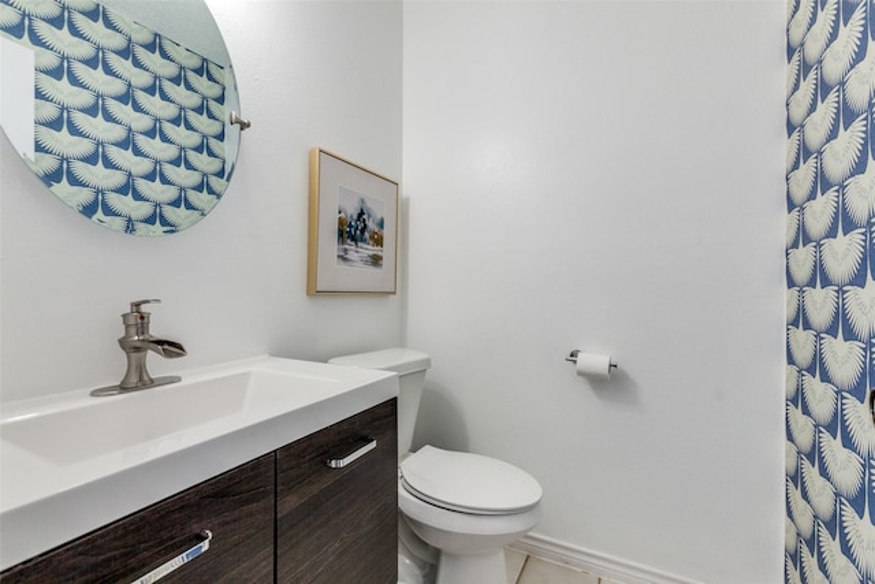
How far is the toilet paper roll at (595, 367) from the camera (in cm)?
140.2
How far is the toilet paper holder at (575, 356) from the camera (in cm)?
146.9
